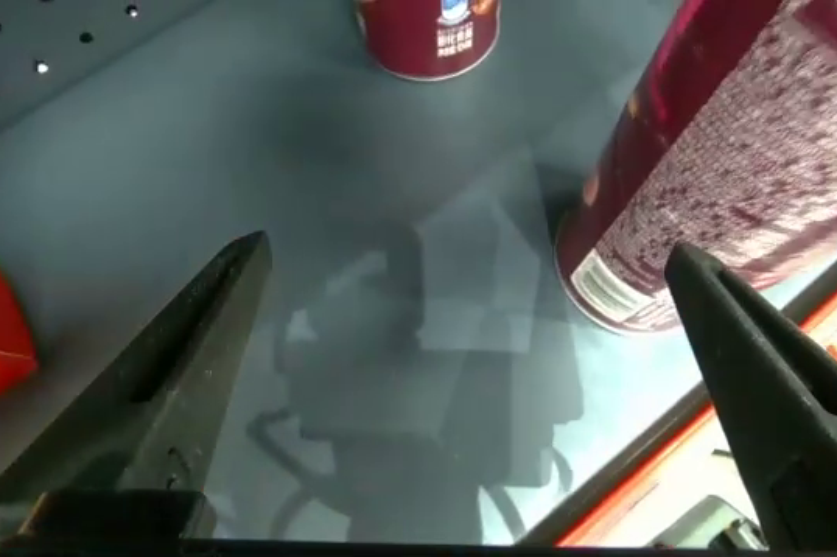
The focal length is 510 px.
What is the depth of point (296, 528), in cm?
19.0
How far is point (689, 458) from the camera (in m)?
0.19
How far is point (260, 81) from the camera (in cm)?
24.8
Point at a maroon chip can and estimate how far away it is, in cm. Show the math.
Location: (430, 33)
Endpoints: (366, 38), (495, 38)
Size in pixels = 495 - 366 = 129 px
Real size ~ 6.0 cm
Distance from the camera = focal length * real size / size in pixels = 510 * 6.0 / 129 = 23.7 cm
